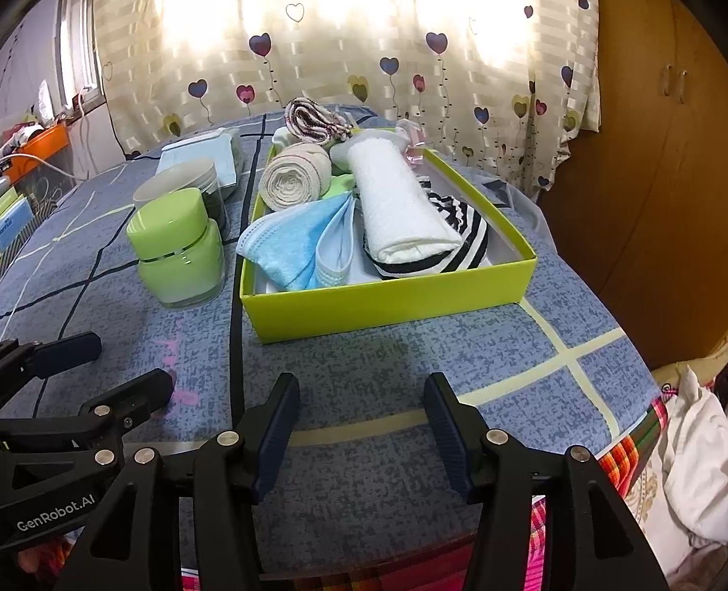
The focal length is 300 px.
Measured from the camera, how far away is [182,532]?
72 mm

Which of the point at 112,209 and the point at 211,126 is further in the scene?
the point at 211,126

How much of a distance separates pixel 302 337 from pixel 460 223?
0.11m

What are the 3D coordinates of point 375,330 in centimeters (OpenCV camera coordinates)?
(0.6, 1.8, 15.0)

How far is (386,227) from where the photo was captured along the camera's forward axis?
145 mm

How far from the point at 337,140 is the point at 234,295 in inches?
6.40

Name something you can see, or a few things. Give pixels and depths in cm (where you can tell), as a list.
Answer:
- wooden wardrobe (659, 177)
- green jar (178, 244): 13.2 cm
- pale blue tissue pack (207, 153)
- grey lid (183, 182): 16.6 cm
- patterned cloth (313, 117): 21.9 cm
- rolled beige bandage (294, 177): 19.0 cm

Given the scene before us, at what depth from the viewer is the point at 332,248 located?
0.472 feet

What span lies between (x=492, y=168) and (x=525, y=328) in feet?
2.59

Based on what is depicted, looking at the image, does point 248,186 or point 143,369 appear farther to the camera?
point 248,186

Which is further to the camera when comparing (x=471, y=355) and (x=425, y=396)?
(x=471, y=355)

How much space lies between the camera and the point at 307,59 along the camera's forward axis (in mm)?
497

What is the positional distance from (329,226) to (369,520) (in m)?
0.14

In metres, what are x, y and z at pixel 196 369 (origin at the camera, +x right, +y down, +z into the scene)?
(-0.084, 0.037, 0.129)

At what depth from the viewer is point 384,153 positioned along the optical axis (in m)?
0.18

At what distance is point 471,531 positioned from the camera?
78 mm

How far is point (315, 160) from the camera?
195 mm

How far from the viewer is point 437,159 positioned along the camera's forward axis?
0.24 metres
